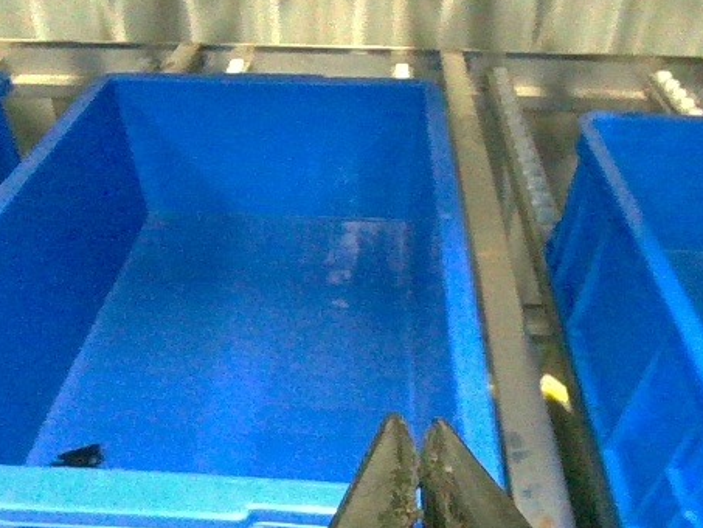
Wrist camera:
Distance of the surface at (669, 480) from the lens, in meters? ~0.369 meters
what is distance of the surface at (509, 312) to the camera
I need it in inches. ~22.3 inches
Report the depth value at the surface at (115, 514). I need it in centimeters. ~27.6 centimeters
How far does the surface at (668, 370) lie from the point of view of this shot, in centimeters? ~38.5 centimeters
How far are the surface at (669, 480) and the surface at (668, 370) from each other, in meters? ~0.068 meters
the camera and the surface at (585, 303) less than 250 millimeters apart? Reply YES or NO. NO
